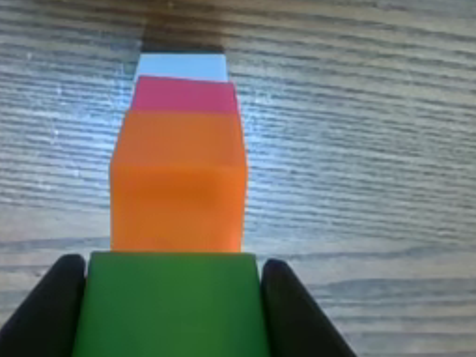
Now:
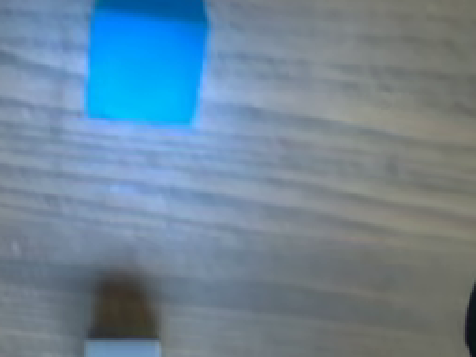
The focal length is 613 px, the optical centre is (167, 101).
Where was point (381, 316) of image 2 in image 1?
out of view
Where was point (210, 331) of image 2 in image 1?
[281, 36]
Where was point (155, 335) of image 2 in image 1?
[219, 44]
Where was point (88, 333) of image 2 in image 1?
[142, 44]
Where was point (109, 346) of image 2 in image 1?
[165, 57]
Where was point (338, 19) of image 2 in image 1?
out of view
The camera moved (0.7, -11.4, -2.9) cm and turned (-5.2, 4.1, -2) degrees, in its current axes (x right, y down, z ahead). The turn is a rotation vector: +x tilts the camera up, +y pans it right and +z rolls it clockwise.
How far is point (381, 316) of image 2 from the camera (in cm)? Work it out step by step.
Same point in image 1: out of view, so can't triangulate
Depth ~ 20.9 cm
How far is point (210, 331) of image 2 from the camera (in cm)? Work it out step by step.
Same point in image 1: (281, 36)
Lens distortion: small
Corrected for the turn = (281, 36) rotated by (5.2, -4.1, 2) degrees = (241, -17)
Shift in y = -17 - 331 = -348 px
Pixels from centre = -17 - 101 = -118 px
Depth = (focal length * move down - pixels from centre * move ahead) / shift = (613 * (-11.4) - (-118) * (-2.9)) / (-348) = (-6988.2 - 342.2) / (-348) = -7330.4 / (-348) = 21.1 cm
